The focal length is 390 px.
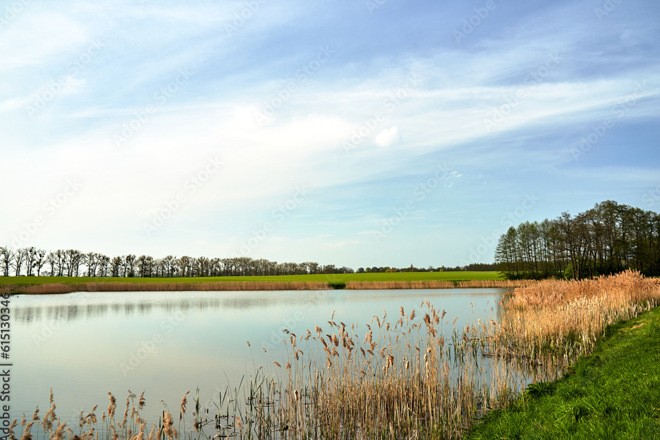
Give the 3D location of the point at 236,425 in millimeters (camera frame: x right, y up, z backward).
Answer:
(-1739, -3853, -7296)

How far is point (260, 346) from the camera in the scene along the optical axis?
15329 millimetres

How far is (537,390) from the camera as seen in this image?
728 cm

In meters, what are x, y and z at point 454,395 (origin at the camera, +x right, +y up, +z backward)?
(2.67, -3.76, -8.31)

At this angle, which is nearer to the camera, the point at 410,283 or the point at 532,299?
the point at 532,299

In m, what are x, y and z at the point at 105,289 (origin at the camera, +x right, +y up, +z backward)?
(-31.32, -9.74, -54.83)

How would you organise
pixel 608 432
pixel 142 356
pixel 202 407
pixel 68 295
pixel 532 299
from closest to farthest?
1. pixel 608 432
2. pixel 202 407
3. pixel 142 356
4. pixel 532 299
5. pixel 68 295

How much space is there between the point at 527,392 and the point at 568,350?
522 cm

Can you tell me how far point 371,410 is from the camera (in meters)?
7.05

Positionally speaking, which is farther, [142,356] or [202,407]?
[142,356]

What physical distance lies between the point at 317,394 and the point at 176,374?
5.62 metres

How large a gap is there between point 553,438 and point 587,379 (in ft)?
11.1

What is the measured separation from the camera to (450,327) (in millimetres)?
17691

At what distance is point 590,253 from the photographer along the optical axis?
46277mm

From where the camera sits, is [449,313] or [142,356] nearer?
[142,356]

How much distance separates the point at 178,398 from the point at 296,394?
3.94 metres

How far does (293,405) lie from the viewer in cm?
737

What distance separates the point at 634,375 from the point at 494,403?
2380mm

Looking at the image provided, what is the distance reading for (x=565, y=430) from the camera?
488 centimetres

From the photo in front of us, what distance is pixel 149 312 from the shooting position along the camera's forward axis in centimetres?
2860

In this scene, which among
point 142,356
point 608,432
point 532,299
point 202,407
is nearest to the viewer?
point 608,432

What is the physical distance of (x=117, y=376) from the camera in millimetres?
11559

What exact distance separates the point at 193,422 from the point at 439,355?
5.91m
